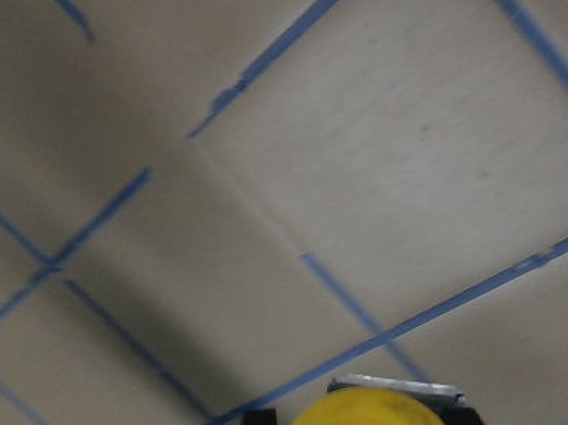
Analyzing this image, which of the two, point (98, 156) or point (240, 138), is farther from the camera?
point (98, 156)

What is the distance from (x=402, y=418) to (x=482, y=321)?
16.99 inches

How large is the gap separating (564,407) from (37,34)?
20.62 inches

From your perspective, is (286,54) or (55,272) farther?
(55,272)

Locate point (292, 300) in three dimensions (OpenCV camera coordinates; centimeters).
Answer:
(0.7, 7.8, 60.7)

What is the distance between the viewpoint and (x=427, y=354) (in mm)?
586

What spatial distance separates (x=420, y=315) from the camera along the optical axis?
0.56m

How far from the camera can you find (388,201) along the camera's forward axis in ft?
1.69

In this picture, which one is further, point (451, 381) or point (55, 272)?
point (55, 272)

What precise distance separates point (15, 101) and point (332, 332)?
33.8cm

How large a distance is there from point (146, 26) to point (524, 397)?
42.7cm

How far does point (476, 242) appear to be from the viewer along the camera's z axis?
1.671 ft

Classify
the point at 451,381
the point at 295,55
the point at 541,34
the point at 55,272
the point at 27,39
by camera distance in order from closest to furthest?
the point at 541,34 → the point at 295,55 → the point at 27,39 → the point at 451,381 → the point at 55,272

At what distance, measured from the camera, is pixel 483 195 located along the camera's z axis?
48.6 cm

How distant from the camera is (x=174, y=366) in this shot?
71.6cm

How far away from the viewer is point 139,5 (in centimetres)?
50.1

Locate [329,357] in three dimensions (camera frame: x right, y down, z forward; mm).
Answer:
(41, 132, 628)

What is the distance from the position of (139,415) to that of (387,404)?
0.70 m

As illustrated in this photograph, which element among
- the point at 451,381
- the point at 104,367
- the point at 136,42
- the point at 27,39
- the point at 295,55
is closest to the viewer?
the point at 295,55

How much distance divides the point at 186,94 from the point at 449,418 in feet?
1.36

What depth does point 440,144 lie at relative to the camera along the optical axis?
47.6 cm

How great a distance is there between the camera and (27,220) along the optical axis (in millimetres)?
674

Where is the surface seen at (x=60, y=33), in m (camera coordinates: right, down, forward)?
(-0.174, -0.139, 0.540)
